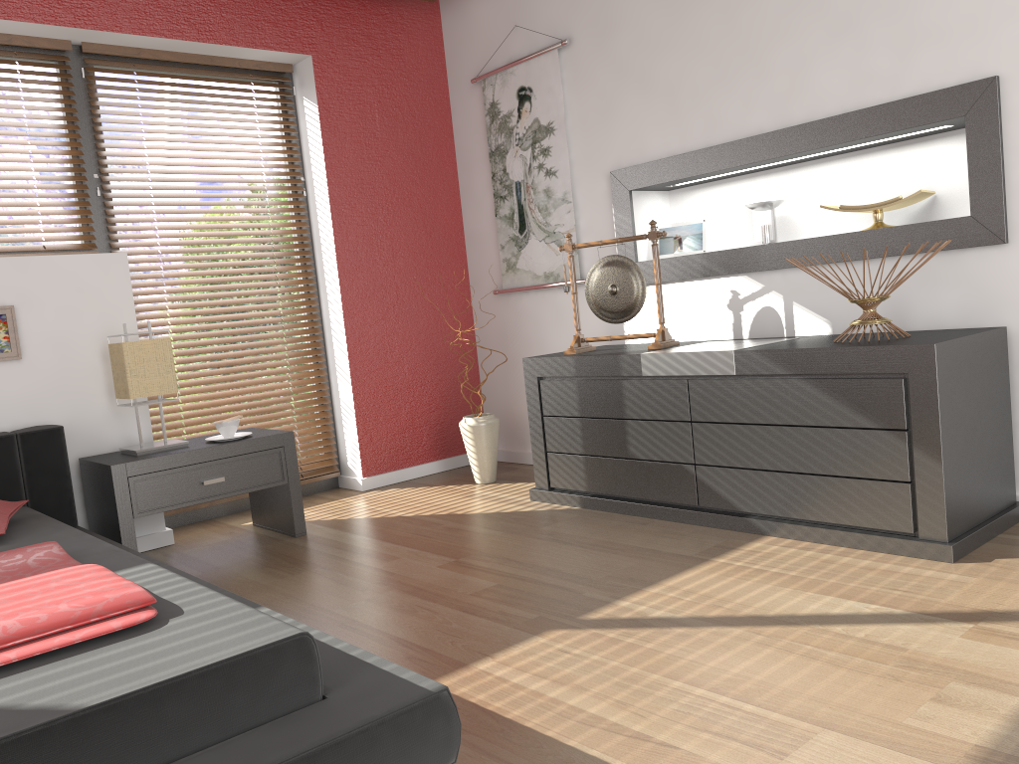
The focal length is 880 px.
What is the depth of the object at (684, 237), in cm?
381.8
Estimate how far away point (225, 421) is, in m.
3.461
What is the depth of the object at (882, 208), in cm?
316.8
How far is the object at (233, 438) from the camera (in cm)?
348.5
